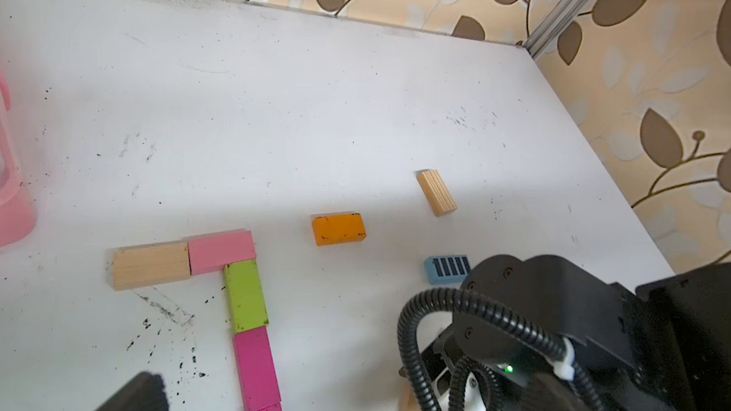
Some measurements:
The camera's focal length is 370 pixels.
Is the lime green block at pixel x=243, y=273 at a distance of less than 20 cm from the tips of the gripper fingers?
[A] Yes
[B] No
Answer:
B
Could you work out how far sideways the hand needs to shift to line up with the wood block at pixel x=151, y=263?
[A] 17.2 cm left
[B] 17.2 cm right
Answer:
A
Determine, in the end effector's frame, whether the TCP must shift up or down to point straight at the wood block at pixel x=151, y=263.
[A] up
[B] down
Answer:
B
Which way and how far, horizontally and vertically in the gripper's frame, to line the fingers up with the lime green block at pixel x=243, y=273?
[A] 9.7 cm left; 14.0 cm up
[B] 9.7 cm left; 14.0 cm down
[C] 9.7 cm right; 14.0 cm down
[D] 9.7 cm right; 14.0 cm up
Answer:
B
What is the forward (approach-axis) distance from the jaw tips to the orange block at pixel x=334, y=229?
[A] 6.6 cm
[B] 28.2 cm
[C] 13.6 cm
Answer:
B
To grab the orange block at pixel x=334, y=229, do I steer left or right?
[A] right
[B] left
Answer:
B
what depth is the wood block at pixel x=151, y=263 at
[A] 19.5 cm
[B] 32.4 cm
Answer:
B
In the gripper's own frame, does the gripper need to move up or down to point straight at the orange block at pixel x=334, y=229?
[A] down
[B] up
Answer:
A
